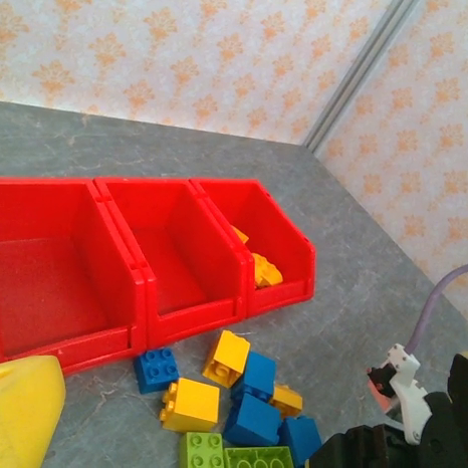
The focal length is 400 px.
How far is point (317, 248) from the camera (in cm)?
66.7
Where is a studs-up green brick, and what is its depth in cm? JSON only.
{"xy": [200, 448], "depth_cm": 31.9}
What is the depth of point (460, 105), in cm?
77.9
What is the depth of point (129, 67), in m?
0.66
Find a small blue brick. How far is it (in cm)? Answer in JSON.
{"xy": [156, 367], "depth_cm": 35.3}
